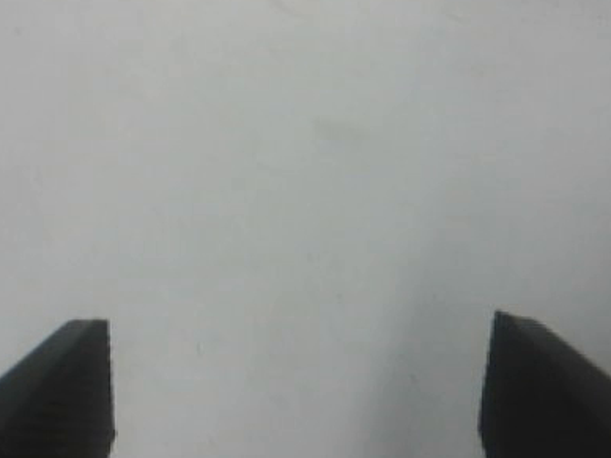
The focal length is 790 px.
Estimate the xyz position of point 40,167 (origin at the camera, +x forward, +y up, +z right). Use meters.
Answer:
(0.305, 0.024, -0.104)

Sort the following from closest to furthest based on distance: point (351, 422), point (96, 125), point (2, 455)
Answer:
point (2, 455)
point (351, 422)
point (96, 125)

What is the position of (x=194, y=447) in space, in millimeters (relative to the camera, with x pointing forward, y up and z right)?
(276, -75, -38)

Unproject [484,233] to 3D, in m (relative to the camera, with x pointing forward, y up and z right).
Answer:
(0.282, -0.002, 0.064)

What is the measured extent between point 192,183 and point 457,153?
100mm

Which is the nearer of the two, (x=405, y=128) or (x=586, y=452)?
(x=586, y=452)

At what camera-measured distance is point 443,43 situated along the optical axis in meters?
0.300

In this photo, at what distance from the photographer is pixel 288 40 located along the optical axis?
307 millimetres

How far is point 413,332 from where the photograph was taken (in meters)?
0.277

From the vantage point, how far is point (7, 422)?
0.284 feet

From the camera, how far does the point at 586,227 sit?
10.98 inches

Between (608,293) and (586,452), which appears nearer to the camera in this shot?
(586,452)

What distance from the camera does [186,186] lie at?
0.297m

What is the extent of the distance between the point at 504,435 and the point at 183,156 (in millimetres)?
209

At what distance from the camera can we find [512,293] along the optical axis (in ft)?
0.907

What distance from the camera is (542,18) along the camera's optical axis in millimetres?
298

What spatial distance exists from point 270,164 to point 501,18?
106 mm

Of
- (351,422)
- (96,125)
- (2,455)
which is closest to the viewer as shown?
(2,455)

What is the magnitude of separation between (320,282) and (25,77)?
147 mm

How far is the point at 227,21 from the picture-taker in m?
0.311

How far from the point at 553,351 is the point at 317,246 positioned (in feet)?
0.603

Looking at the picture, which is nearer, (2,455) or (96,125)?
(2,455)
